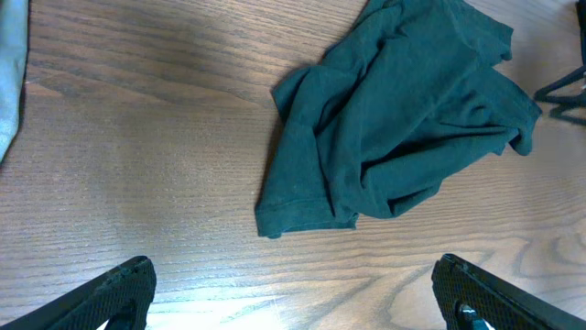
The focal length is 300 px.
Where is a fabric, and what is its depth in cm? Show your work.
Pixel: (397, 113)
Edges: (350, 33), (412, 207)
Size in pixels = sqrt((412 - 350)^2 + (207 - 33)^2) = 185 px
Real size: about 21.4 cm
Depth = focal length * real size / size in pixels = 300 * 21.4 / 185 = 34.7 cm
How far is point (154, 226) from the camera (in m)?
0.243
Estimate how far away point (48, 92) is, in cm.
22.7
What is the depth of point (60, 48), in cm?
23.4
